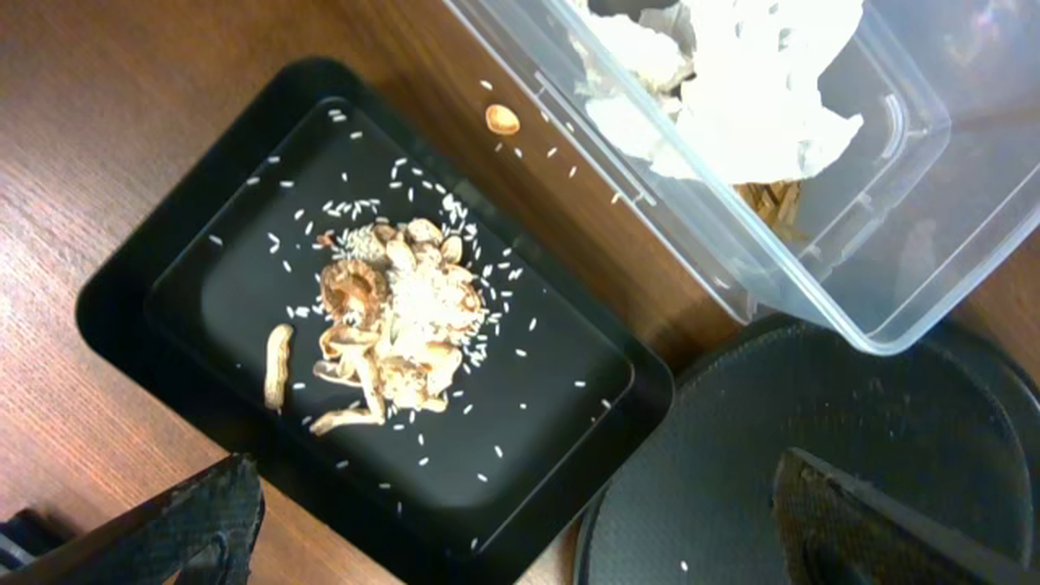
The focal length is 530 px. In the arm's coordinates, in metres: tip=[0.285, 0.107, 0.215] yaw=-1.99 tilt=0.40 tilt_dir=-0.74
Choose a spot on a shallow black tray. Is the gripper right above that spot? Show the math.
Shallow black tray: at (186, 299)
Going straight down, the gripper lands at: (471, 322)
Gap right in the image ≈ -0.161 m
Gap up in the image ≈ 0.013 m
Image right, in the arm's axes = (cos(yaw), sin(yaw)) = (cos(-1.99), sin(-1.99)) = (-0.407, -0.913)
Image up, in the arm's axes = (-sin(yaw), cos(yaw)) = (0.913, -0.407)
Move = gap right × image right + gap up × image up = -0.161 × (-0.407, -0.913) + 0.013 × (0.913, -0.407) = (0.077, 0.142) m
Goal = tip + move = (0.285, 0.107) + (0.077, 0.142) = (0.362, 0.249) m
Distance to move = √(0.077² + 0.142²) = 0.162 m
Lined up (within 0.02 m)? 0.162 ≥ 0.02, so no
